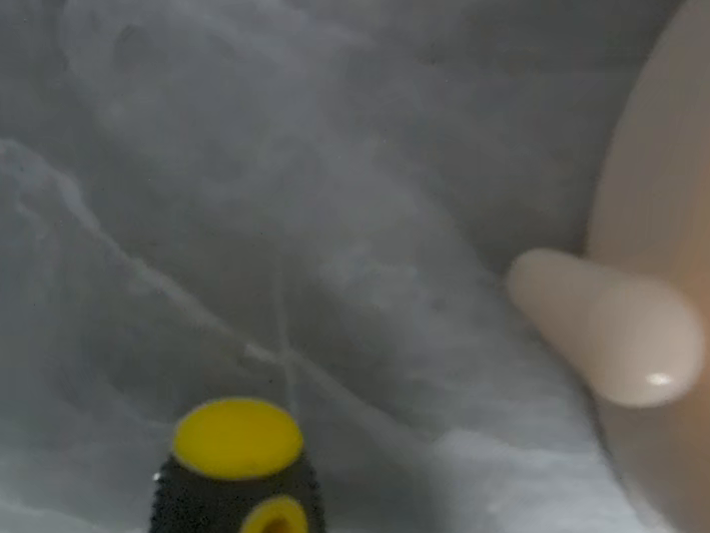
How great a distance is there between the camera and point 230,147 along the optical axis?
10.2cm

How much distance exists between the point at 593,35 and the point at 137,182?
69 millimetres

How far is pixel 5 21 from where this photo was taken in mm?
96

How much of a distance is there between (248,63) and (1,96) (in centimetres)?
4.0

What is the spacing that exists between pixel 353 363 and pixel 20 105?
0.066 m

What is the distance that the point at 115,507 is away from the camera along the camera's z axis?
0.112 meters

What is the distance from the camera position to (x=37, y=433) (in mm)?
108

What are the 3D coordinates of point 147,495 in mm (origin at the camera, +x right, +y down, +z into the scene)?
(-36, 37, 112)

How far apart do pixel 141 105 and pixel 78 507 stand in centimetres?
6.6

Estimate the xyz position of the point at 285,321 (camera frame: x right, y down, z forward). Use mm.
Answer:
(-12, 8, 108)

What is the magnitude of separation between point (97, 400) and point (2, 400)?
1.7 centimetres

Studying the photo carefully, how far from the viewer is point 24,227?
0.334 feet

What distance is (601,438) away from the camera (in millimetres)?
116

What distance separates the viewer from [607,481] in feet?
0.387

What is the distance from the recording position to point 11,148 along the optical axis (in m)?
0.099

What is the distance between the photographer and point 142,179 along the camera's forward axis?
0.335ft

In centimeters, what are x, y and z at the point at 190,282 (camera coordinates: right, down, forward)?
(-2.7, 0.2, 10.6)

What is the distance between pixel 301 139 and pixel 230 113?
1.2 cm
